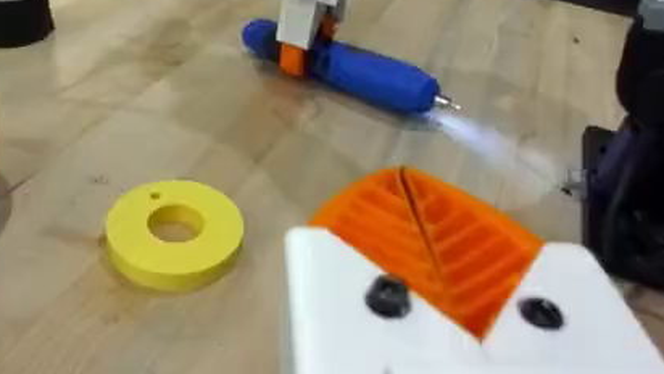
Between the surface at (257,41) and the surface at (479,36), which is nearer the lens?
surface at (257,41)
Between the surface at (423,95) and the surface at (249,181), which is nearer the lens?
surface at (249,181)
Between the surface at (219,311) and the surface at (249,160), which is nearer the lens?
surface at (219,311)
Give me the depth of the surface at (136,152). Answer in cm. Just the number.
45.2
dist the surface at (423,95) to the surface at (249,160), in cm? Just the number.
18.2
